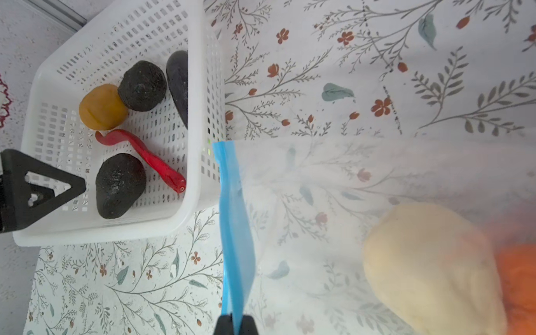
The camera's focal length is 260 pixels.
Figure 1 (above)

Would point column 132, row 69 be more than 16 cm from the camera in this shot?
yes
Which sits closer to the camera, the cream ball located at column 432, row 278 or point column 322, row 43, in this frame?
cream ball located at column 432, row 278
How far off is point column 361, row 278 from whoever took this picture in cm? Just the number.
23.4
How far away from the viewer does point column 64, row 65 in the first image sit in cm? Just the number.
36.7
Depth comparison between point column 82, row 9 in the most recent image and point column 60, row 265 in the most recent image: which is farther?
point column 82, row 9 in the most recent image
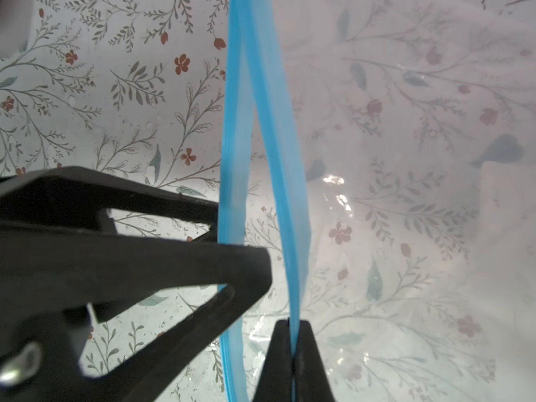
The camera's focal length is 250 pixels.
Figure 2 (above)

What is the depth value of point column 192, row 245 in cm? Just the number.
7.8
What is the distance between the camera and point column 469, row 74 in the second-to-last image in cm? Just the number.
23.2
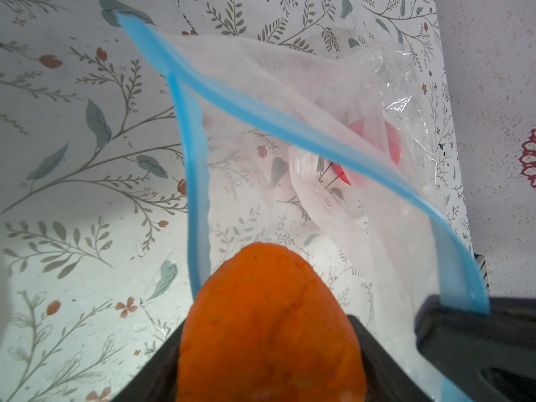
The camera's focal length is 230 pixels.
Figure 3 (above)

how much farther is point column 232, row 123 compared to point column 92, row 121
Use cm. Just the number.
5.1
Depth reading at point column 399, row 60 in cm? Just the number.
34.6
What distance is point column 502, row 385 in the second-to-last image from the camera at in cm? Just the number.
15.9
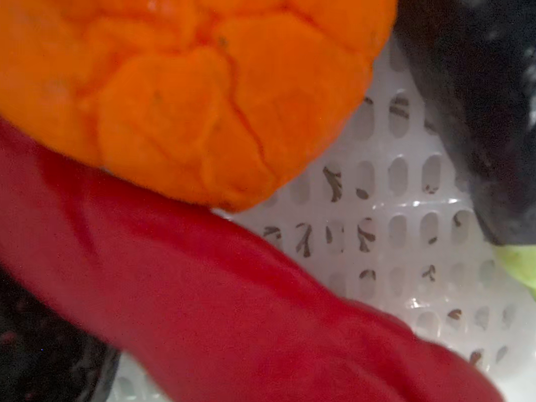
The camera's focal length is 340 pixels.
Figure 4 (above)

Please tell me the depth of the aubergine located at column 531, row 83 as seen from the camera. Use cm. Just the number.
5.3
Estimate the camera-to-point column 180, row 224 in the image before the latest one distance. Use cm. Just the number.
17.6
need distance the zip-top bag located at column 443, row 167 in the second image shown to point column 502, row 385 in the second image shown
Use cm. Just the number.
14.4
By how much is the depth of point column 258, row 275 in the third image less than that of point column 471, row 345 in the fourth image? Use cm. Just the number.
3.5
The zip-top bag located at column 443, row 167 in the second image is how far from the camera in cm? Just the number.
16.9
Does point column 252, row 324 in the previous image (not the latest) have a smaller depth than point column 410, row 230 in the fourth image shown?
yes
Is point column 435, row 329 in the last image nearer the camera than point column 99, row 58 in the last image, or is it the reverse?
point column 99, row 58 in the last image
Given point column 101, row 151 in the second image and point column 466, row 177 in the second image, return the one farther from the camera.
point column 101, row 151 in the second image
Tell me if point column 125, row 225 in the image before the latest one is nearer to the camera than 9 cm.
no
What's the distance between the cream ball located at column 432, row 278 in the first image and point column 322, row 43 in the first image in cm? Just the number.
22.8
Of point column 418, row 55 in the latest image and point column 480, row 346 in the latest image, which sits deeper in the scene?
point column 480, row 346 in the latest image
